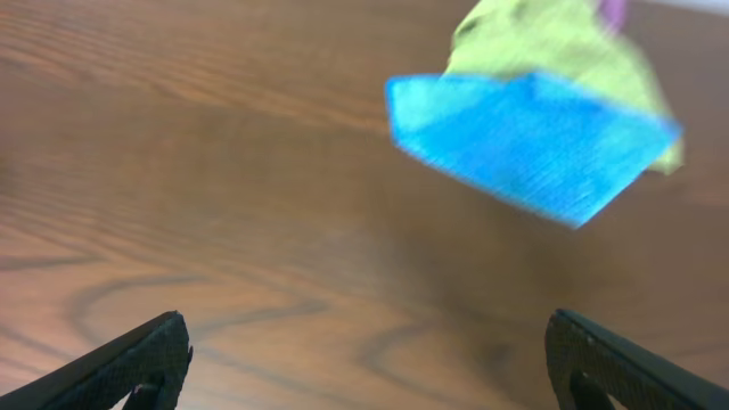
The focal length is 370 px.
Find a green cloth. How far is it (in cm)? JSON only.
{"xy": [519, 35], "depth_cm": 38.4}
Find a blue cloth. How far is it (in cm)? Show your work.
Position in the image: (532, 140)
Edges: (389, 82), (634, 179)
Size in pixels = √((634 - 389)² + (179 - 82)²) = 264 px
Actual size ≈ 26.9 cm
Depth = focal length × actual size / size in pixels = 370 × 26.9 / 264 = 37.7 cm
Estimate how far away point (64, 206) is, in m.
0.328
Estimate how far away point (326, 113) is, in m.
0.395
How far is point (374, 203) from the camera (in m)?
0.352
